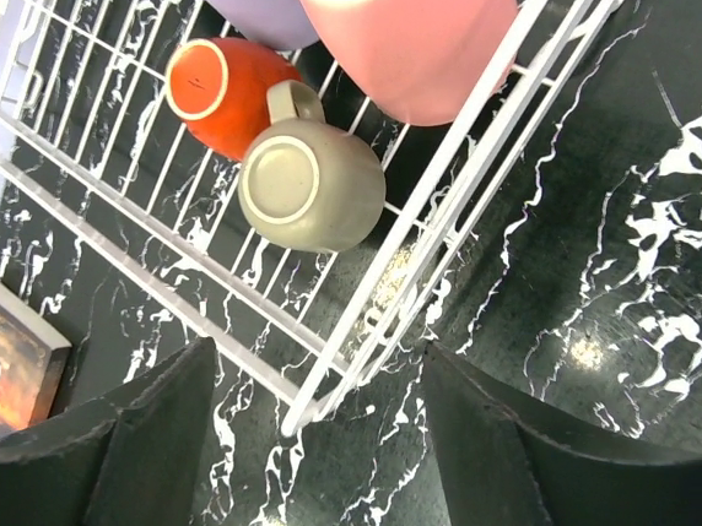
Prompt: Splitting the photo down the middle, which half would be wrong to throw away if the orange cup is needed, left or right?
Response: left

Prompt: Is the orange cup neither left of the centre nor in the exact middle of the photo?
Response: no

